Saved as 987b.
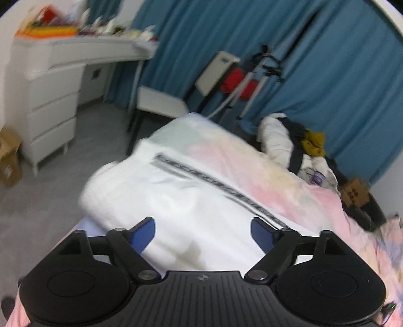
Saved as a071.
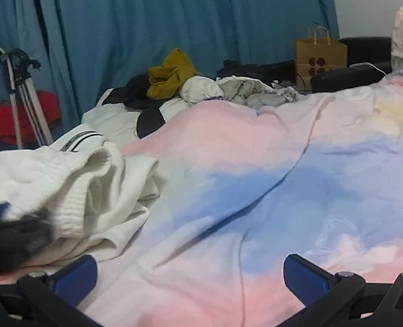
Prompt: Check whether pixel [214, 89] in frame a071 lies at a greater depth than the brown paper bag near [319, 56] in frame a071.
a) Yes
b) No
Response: b

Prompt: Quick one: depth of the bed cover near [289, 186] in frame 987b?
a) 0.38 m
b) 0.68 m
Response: b

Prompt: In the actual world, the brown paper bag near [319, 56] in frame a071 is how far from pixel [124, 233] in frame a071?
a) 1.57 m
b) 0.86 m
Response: a

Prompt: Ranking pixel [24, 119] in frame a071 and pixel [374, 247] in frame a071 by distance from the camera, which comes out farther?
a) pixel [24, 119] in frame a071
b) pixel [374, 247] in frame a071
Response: a

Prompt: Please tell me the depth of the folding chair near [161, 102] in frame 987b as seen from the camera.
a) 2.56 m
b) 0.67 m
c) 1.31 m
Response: c

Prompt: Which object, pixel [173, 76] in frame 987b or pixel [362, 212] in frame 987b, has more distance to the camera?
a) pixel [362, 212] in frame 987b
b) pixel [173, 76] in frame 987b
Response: b

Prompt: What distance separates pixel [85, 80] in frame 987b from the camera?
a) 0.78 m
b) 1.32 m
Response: b

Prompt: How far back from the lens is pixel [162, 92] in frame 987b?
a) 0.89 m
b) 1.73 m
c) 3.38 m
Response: b

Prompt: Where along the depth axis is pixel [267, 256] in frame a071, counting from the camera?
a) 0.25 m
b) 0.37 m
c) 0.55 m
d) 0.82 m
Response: a

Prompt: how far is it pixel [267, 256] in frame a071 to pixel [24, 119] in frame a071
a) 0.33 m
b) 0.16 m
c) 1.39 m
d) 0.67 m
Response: c

